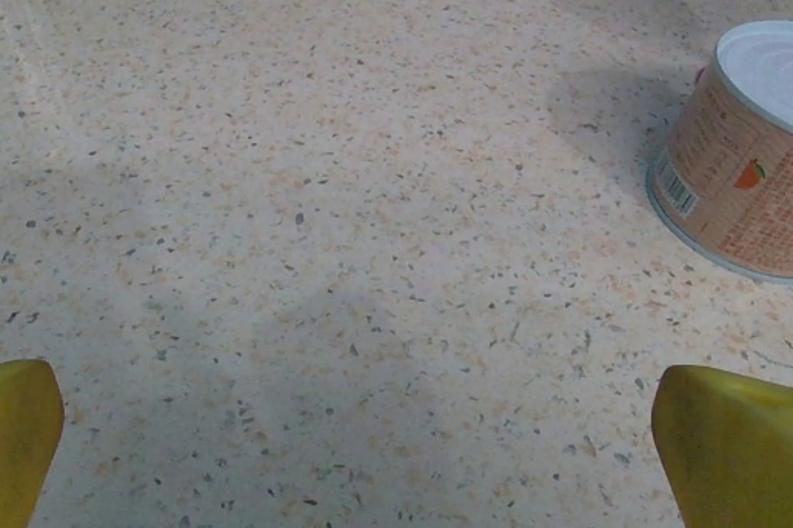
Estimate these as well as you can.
The gap between the jaw tips and the tin can at pixel <761, 173> is about 17.4 cm.
